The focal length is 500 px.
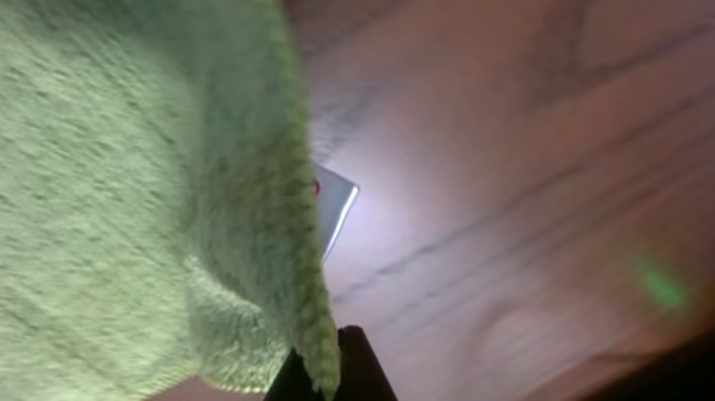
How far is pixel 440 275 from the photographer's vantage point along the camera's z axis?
0.570 feet

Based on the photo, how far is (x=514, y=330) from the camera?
19.8 cm

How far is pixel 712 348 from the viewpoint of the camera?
23.8cm

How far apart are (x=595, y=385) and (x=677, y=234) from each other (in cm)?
8.2

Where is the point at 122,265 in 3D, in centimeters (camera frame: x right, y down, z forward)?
(-6.9, 1.9, 14.2)

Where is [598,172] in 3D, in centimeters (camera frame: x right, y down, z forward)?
(7.9, -0.9, 16.7)

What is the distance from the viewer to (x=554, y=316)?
20.0 cm

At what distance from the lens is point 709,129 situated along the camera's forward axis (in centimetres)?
16.9

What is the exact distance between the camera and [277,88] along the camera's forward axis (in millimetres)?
116

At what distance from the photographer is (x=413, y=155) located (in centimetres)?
14.6

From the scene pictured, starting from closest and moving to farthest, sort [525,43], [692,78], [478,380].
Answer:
[525,43]
[692,78]
[478,380]

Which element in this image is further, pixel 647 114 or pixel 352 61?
pixel 647 114

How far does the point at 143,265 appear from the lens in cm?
14.3

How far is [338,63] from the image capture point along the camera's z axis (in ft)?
0.417

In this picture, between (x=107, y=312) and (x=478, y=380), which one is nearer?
(x=107, y=312)

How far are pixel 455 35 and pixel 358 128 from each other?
0.036 meters

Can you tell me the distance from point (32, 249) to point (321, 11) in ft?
0.337

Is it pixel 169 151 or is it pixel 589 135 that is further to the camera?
pixel 589 135

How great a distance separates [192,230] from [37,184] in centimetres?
4.2

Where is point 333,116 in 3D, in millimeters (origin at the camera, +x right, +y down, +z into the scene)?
(-7, -23, 134)

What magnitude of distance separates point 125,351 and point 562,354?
172mm

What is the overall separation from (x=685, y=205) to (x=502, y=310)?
0.076 m

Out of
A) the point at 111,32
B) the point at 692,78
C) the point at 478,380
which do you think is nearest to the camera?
the point at 111,32
